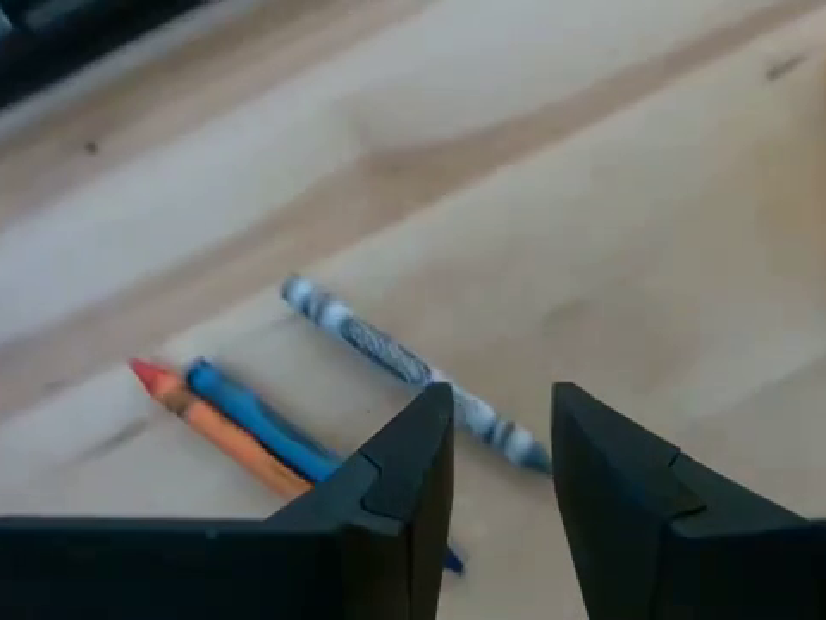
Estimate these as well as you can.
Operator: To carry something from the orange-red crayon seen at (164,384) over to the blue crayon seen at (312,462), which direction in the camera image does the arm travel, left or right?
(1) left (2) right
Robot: 2
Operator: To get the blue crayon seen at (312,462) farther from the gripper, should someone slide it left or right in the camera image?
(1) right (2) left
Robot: 2
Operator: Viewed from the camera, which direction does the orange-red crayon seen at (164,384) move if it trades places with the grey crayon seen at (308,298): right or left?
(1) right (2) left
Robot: 1
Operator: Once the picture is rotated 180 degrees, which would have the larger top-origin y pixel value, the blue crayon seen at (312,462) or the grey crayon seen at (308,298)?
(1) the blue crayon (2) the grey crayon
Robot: 2
